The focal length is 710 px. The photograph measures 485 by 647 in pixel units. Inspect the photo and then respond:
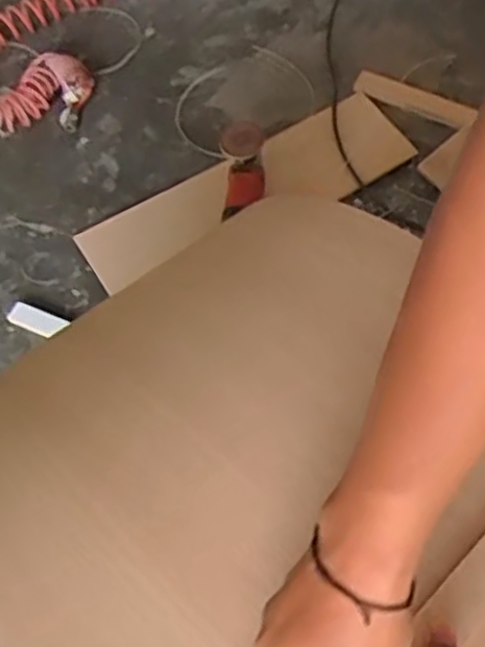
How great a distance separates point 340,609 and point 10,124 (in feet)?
4.940

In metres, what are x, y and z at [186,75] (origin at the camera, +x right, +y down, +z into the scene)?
(-0.110, -0.525, 1.659)

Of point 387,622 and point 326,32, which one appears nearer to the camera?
point 387,622

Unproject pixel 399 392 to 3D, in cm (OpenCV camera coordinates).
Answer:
(6.8, 3.0, 29.6)

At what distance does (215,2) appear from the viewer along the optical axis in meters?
1.774

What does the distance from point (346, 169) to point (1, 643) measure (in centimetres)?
124.0

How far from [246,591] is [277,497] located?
0.068 m

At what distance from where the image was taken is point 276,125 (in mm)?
1560

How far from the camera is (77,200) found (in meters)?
1.509

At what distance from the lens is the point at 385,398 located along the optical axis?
30.1cm

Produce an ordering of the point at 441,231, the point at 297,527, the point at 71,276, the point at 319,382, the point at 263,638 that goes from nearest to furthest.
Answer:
the point at 441,231 < the point at 263,638 < the point at 297,527 < the point at 319,382 < the point at 71,276

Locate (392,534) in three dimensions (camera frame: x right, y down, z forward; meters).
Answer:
(0.067, 0.095, 0.302)

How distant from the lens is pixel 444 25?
1668 mm

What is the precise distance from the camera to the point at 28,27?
5.797ft

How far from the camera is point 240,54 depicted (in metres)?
1.684

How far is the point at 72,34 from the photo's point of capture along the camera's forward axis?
170.3cm

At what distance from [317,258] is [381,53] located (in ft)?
3.880

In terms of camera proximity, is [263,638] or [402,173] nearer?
[263,638]

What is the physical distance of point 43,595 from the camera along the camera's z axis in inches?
17.47

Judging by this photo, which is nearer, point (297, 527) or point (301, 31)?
point (297, 527)

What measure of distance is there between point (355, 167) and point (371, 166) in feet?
0.113

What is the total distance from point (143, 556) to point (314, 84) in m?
1.358

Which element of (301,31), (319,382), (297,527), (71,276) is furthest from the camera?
(301,31)
